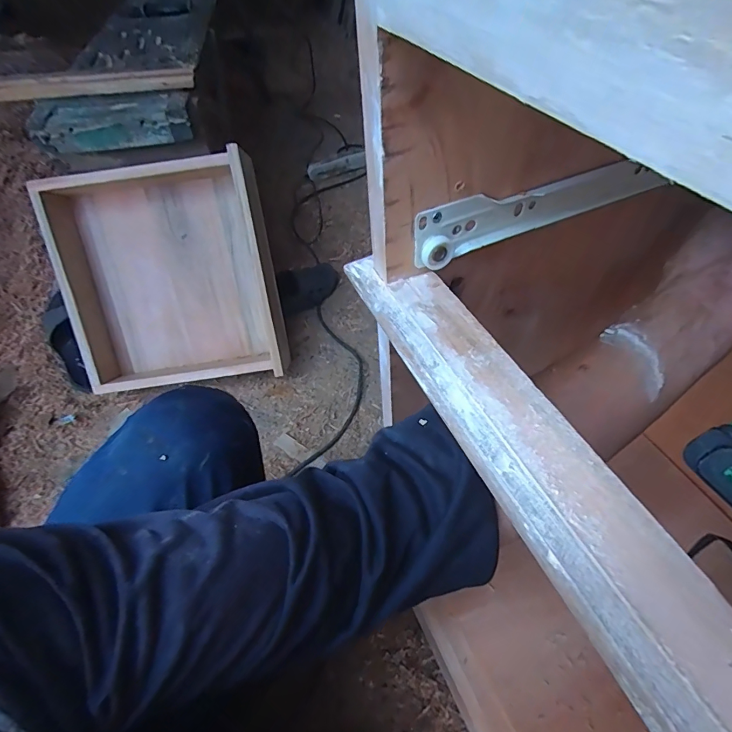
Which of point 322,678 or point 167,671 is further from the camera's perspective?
point 322,678

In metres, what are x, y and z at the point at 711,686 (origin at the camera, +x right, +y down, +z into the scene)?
(0.100, 0.093, 0.121)

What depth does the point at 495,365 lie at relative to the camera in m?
0.20

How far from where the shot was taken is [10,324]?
1.04m

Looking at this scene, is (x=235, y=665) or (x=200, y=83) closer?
(x=235, y=665)

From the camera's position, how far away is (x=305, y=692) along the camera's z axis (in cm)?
55.1

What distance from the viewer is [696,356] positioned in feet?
0.80

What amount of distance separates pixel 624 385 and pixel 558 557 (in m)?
0.14

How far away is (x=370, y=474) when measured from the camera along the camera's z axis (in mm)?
228

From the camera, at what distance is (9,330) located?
100.5cm

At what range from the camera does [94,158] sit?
757 millimetres

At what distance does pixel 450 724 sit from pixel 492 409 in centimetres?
55.7

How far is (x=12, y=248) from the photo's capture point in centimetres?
109.0

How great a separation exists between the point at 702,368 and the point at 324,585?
0.24m

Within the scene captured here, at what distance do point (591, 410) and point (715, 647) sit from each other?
137 mm

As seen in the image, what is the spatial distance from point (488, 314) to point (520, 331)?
51mm

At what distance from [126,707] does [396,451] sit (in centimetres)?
15.7

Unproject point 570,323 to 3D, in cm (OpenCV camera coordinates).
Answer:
(17.1, -3.5, 35.0)

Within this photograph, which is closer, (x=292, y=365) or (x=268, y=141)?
(x=292, y=365)

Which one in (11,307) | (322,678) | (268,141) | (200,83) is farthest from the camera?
(268,141)

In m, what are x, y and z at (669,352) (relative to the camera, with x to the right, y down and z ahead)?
(0.178, -0.008, 0.246)

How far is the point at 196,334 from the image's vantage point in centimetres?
90.6

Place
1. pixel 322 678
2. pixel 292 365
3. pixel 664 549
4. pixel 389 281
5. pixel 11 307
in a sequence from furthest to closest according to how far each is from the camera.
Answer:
1. pixel 11 307
2. pixel 292 365
3. pixel 322 678
4. pixel 389 281
5. pixel 664 549
